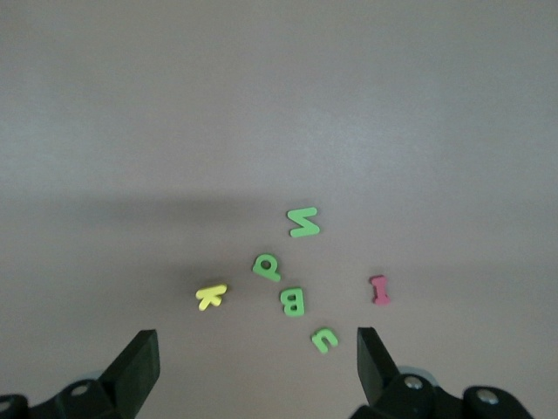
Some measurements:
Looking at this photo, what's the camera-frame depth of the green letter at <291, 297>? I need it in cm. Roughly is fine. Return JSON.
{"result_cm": 38}
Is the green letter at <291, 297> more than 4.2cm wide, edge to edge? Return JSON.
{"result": false}
